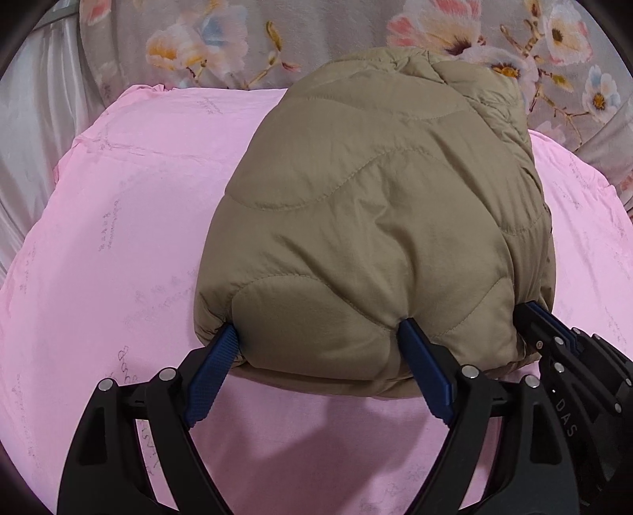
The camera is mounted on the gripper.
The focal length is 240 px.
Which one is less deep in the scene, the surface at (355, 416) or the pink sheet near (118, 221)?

surface at (355, 416)

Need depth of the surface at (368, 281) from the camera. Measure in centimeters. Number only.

9.4

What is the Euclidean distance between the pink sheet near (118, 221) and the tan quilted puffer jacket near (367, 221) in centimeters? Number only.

28.2

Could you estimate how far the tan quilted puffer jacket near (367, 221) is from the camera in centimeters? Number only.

10.0

